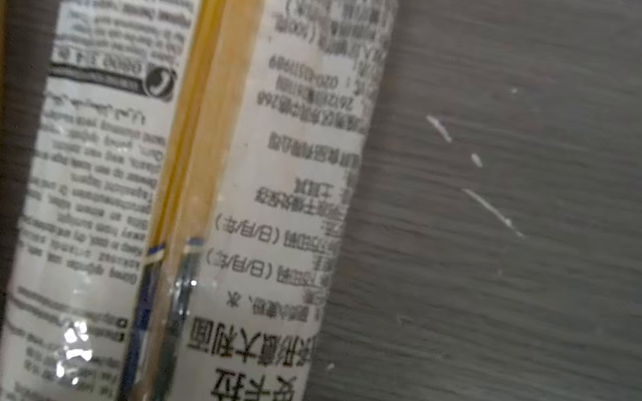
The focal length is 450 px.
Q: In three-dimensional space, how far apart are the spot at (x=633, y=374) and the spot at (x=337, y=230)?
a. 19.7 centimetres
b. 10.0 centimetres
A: b
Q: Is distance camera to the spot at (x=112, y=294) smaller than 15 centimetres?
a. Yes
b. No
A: a
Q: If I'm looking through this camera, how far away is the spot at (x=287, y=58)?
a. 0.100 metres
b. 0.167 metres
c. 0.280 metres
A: a
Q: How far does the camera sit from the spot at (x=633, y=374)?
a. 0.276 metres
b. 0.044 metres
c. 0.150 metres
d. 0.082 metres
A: c
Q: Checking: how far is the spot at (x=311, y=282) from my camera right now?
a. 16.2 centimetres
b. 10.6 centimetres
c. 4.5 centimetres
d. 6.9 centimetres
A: b
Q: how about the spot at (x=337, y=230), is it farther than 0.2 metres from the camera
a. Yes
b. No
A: b
